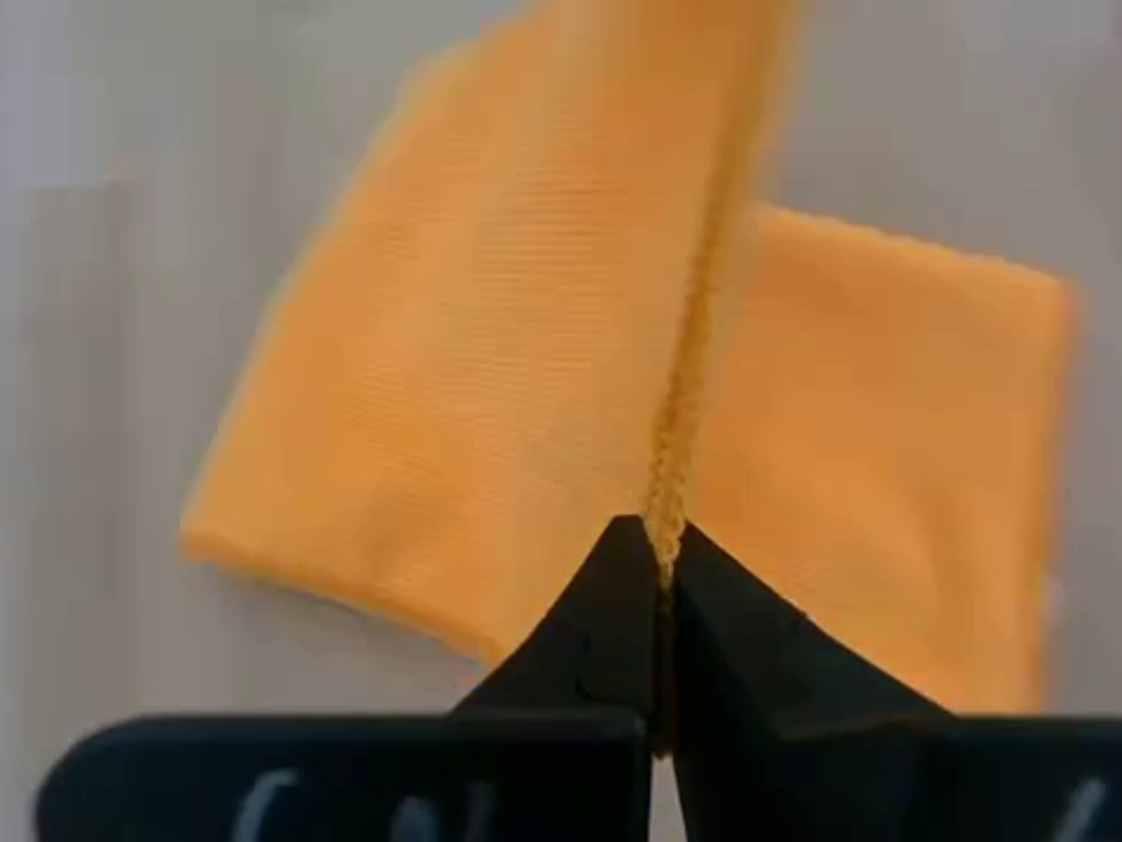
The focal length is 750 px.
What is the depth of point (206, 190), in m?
0.25
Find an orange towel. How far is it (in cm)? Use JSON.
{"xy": [433, 454], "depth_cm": 20.4}
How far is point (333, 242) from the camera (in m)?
0.23
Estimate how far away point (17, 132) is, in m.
0.25
